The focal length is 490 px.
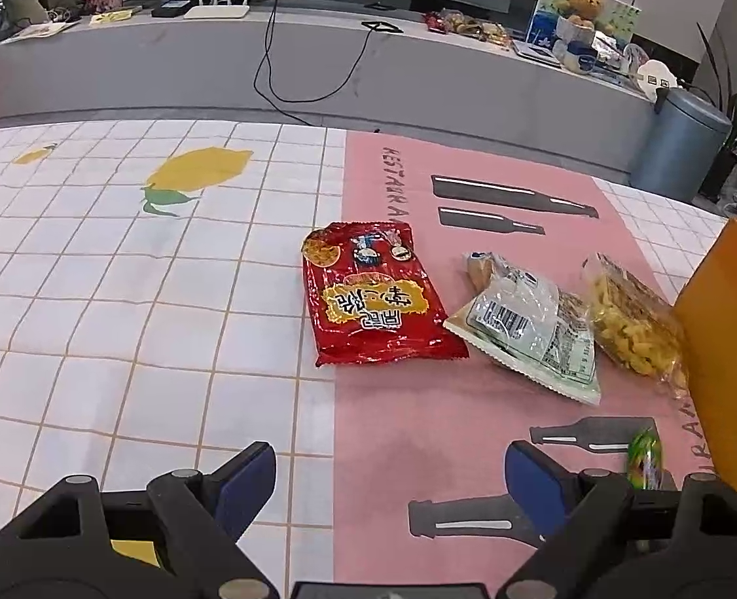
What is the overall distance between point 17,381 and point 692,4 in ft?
6.821

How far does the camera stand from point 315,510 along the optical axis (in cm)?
21.1

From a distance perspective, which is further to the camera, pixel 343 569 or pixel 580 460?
pixel 580 460

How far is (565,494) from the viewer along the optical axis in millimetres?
96

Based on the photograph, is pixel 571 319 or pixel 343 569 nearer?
pixel 343 569

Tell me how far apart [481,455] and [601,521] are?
0.176 metres

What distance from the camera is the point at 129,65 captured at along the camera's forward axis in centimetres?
125.0

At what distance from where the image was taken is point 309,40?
1253 millimetres

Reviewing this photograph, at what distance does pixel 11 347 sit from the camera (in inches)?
9.68

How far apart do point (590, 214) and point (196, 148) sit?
38.6cm

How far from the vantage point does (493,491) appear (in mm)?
227

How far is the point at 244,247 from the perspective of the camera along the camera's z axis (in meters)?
0.336

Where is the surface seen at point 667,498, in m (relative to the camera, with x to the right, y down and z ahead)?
(0.062, 0.040, 0.081)

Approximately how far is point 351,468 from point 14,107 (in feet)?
5.835

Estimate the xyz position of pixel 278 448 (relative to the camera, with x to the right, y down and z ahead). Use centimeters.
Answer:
(-4.5, 7.3, 23.2)

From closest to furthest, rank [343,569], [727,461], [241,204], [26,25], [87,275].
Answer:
[343,569], [727,461], [87,275], [241,204], [26,25]

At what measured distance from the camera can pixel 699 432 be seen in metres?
0.268

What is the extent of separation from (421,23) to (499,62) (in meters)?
0.313

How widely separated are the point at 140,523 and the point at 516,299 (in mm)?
235

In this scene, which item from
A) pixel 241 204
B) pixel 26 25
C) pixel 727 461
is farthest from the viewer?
pixel 26 25

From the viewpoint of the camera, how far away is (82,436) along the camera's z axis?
21.6 cm

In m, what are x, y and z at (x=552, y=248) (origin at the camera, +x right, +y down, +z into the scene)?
(0.154, -0.044, 0.390)

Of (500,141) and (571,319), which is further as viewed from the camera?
(500,141)
